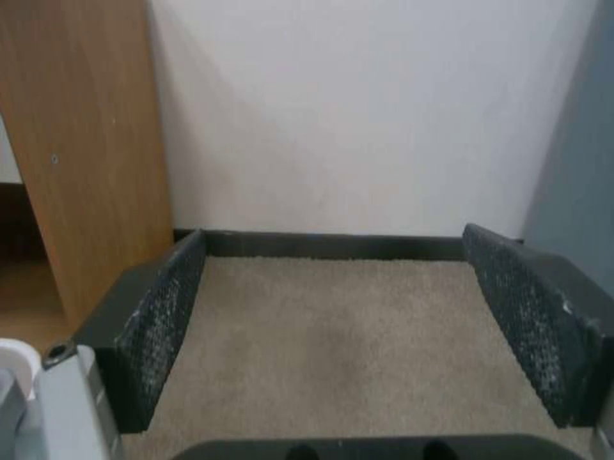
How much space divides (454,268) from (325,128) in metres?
0.41

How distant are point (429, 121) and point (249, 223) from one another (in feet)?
1.43

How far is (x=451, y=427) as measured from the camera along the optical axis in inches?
18.94

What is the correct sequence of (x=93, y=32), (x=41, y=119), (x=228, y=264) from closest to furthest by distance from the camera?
1. (x=41, y=119)
2. (x=93, y=32)
3. (x=228, y=264)

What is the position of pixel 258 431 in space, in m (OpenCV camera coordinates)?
(-0.074, 0.225, 0.458)

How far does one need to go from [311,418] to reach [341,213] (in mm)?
366

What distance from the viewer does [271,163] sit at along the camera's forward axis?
681mm

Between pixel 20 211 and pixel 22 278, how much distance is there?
0.16 meters

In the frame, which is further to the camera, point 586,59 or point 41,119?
point 586,59

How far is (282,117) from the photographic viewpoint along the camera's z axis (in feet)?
2.11

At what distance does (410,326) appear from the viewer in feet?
2.04

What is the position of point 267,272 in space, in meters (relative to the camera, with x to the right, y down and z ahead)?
(-0.094, 0.074, 0.712)

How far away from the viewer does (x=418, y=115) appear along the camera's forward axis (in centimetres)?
65.9

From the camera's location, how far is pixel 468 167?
70.9cm

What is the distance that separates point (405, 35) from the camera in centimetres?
59.9

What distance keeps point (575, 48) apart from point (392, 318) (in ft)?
1.81

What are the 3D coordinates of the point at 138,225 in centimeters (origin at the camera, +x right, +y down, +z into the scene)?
(-30.3, -0.5, 54.9)

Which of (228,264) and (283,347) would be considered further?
(228,264)

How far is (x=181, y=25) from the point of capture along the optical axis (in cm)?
57.1

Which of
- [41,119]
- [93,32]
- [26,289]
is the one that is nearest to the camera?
[41,119]

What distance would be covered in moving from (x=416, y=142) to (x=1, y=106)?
65.9 cm

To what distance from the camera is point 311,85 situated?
2.048 ft
